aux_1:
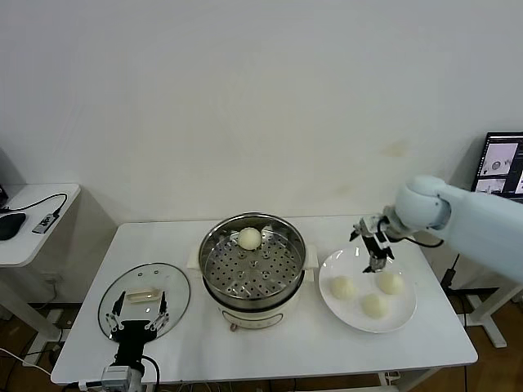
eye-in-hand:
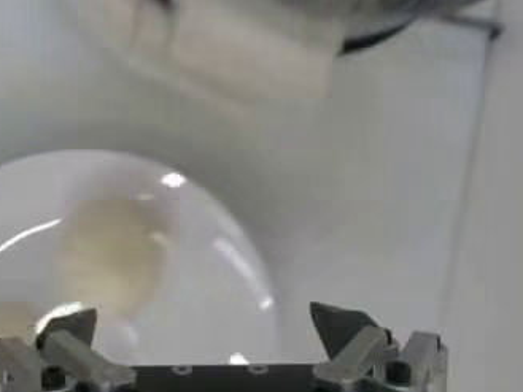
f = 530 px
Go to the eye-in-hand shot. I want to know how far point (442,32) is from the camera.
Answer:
56.2 cm.
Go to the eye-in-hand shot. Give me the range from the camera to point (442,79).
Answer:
56.0 cm.
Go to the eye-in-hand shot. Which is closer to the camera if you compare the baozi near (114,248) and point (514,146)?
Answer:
The baozi near (114,248).
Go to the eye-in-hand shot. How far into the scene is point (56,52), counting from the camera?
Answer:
38.5 cm.
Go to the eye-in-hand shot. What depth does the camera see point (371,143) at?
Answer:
51.9 cm.
